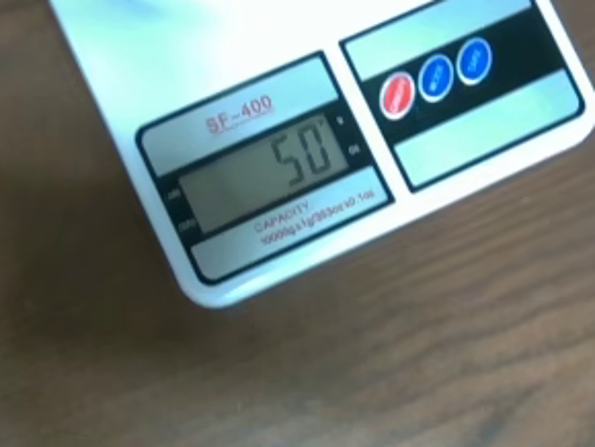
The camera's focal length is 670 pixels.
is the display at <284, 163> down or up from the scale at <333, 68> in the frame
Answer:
Down.
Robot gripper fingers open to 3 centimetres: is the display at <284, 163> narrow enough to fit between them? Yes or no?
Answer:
Yes.
